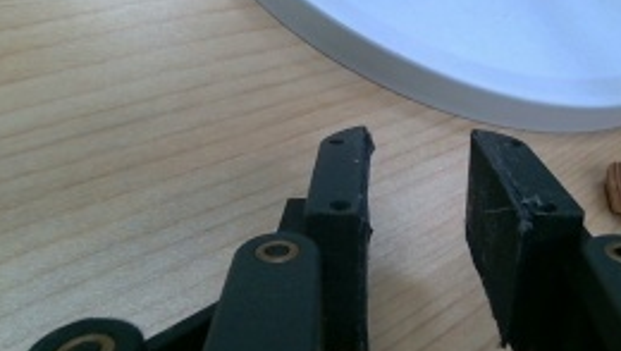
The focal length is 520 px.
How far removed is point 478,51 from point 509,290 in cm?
9.1

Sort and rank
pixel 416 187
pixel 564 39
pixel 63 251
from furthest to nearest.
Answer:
pixel 564 39 → pixel 416 187 → pixel 63 251

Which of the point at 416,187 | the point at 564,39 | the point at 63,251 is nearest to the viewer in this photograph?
the point at 63,251

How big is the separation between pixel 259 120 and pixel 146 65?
0.031m

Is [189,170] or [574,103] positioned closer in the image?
[189,170]

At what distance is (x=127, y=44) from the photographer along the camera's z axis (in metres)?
0.134

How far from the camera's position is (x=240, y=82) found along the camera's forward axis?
0.135 meters

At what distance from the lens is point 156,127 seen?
123 mm

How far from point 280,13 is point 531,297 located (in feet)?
0.345

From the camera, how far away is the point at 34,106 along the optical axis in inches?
4.72

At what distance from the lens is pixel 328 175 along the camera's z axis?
8.4 centimetres

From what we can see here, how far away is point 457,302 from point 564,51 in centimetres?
9.3

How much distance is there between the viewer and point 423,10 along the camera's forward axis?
0.496 feet

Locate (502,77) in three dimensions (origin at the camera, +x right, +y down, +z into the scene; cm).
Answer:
(5.4, -2.8, 14.1)

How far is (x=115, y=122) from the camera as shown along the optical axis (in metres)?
0.122

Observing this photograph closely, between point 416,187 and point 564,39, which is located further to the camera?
point 564,39

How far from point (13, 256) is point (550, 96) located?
0.134 meters

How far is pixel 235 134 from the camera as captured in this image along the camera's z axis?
0.413 ft

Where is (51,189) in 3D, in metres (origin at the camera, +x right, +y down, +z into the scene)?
(-0.052, 0.003, 0.110)

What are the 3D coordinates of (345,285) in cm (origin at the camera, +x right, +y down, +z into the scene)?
(0.5, 1.6, 7.6)

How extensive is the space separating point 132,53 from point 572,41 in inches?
5.21

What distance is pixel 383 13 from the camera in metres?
0.145

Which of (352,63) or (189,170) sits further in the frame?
(352,63)
